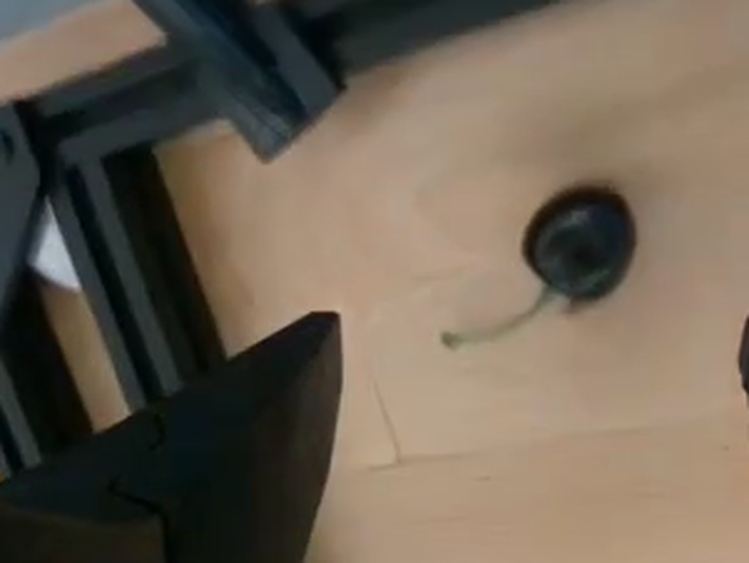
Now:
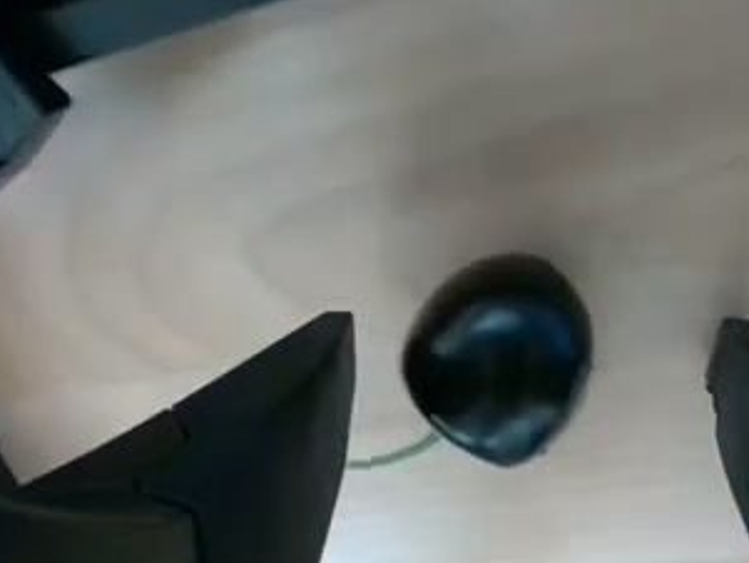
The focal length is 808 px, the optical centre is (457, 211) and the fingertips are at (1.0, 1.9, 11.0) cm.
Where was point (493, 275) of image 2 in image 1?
[573, 196]
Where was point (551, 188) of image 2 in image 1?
[606, 141]
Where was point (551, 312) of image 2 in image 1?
[610, 214]
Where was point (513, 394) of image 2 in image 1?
[588, 260]
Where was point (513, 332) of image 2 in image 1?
[586, 226]
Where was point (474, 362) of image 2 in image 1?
[563, 244]
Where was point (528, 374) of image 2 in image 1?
[596, 249]
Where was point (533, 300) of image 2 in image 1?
[598, 208]
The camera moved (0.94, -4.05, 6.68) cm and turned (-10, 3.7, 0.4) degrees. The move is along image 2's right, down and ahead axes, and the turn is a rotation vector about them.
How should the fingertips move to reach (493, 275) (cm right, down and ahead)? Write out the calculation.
Same point in image 1: (573, 196)
Lens distortion: small
With the camera's turn undone = (573, 196) rotated by (10, -3.7, -0.4) degrees = (521, 53)
Parallax in y = 53 − 275 = -222 px
Pixels from centre = 53 − 211 = -158 px
Depth = (focal length × move down − pixels from centre × move ahead) ÷ parallax = (808 × (-4.05) − (-158) × 6.68) ÷ (-222) = (-3272.4 − (-1055.44)) ÷ (-222) = -2216.96 ÷ (-222) = 10.0 cm
Right of the camera = (x − centre x) × depth ÷ focal length = (493 − 457) × 10.0 ÷ 808 = 0.4 cm
Down from the camera = (y − centre y) × depth ÷ focal length = (275 − 211) × 10.0 ÷ 808 = 0.8 cm
From the fingertips = (right, down, depth) − fingertips = (0.4, 0.8, 10.0) − (1.0, 1.9, 11.0) = (-0.6, -1.1, -1.0) cm
Between the fingers? maybe
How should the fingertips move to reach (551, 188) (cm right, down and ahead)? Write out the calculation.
Same point in image 1: (606, 141)
Lens distortion: small
With the camera's turn undone = (606, 141) rotated by (10, -3.7, -0.4) degrees = (555, -4)
Parallax in y = -4 − 188 = -192 px
Pixels from centre = -4 − 211 = -215 px
Depth = (focal length × move down − pixels from centre × move ahead) ÷ parallax = (808 × (-4.05) − (-215) × 6.68) ÷ (-192) = (-3272.4 − (-1436.2)) ÷ (-192) = -1836.2 ÷ (-192) = 9.6 cm
Right of the camera = (x − centre x) × depth ÷ focal length = (551 − 457) × 9.6 ÷ 808 = 1.1 cm
Down from the camera = (y − centre y) × depth ÷ focal length = (188 − 211) × 9.6 ÷ 808 = -0.3 cm
From the fingertips = (right, down, depth) − fingertips = (1.1, -0.3, 9.6) − (1.0, 1.9, 11.0) = (0.1, -2.2, -1.4) cm
Between the fingers? no
